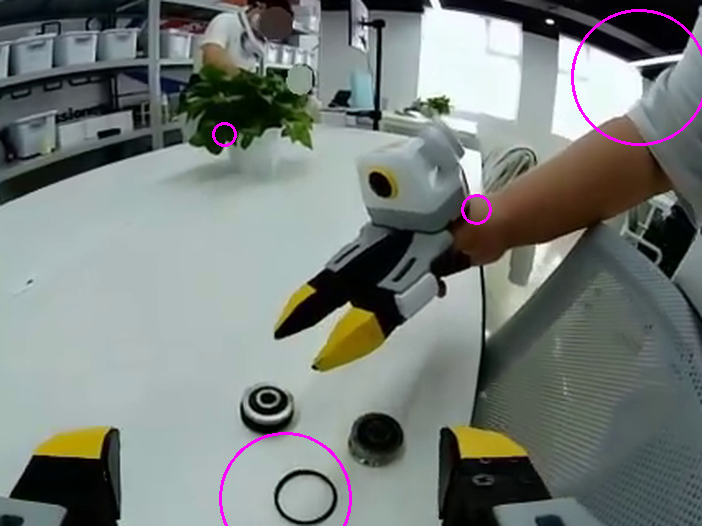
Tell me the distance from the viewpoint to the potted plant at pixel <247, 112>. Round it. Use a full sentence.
Measured from the camera, the potted plant at pixel <247, 112> is 77 centimeters away.
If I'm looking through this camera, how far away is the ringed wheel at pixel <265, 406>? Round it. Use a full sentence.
Seen from the camera, the ringed wheel at pixel <265, 406> lies at a depth of 25 centimeters.
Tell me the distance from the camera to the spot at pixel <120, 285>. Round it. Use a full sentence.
The distance between the lens and the spot at pixel <120, 285> is 39 centimeters.
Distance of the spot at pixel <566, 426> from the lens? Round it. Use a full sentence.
The spot at pixel <566, 426> appears at a camera distance of 22 centimeters.
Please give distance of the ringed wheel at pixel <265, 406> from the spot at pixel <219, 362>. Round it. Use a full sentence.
distance from the ringed wheel at pixel <265, 406> to the spot at pixel <219, 362> is roughly 9 centimeters
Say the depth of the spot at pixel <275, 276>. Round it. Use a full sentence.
The camera depth at the spot at pixel <275, 276> is 45 centimeters.
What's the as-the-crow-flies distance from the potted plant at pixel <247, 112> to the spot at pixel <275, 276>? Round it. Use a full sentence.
Going straight from the potted plant at pixel <247, 112> to the spot at pixel <275, 276> covers 52 centimeters.
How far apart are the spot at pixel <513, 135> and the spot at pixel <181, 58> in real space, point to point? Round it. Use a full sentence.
From the spot at pixel <513, 135> to the spot at pixel <181, 58> it is 459 centimeters.
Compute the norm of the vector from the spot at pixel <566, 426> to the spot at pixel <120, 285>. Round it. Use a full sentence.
As the crow flies, the spot at pixel <566, 426> to the spot at pixel <120, 285> is 52 centimeters.
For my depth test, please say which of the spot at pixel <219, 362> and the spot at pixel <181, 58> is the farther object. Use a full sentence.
Of the spot at pixel <219, 362> and the spot at pixel <181, 58>, the camera is farther from the spot at pixel <181, 58>.
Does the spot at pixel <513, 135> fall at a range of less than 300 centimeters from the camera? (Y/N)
N.
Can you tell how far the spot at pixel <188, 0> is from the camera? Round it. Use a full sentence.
The distance from the camera to the spot at pixel <188, 0> is 195 centimeters.
